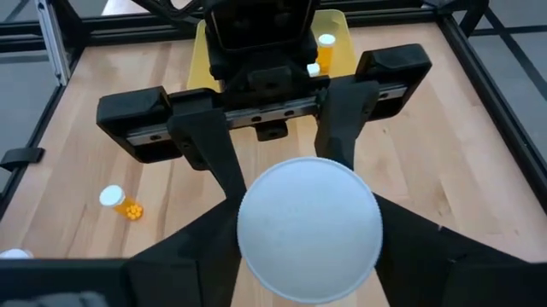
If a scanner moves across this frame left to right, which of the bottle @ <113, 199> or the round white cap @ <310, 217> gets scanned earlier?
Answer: The bottle.
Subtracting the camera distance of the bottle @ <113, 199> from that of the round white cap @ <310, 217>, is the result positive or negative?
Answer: Negative.
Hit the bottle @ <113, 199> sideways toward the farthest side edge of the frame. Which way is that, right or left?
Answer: Right.
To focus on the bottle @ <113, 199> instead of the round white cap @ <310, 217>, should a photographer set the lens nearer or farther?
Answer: Farther.
